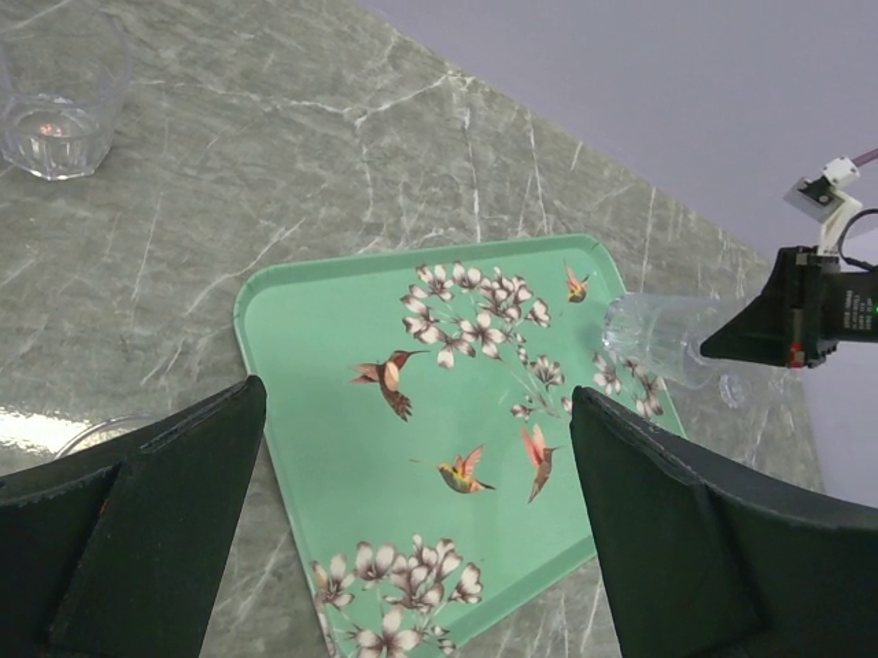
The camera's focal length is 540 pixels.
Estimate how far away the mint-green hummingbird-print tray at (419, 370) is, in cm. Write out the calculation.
True span ~ 31.0 cm
Edge pixels: (422, 251), (522, 603)
Span in the image = sqrt((522 - 422)**2 + (603 - 251)**2) = 366 px
Distance from the camera = focal length * true span / span in the image = 540 * 31.0 / 366 = 45.7 cm
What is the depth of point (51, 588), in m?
0.07
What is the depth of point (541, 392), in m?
0.52
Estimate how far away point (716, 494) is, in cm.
7.5
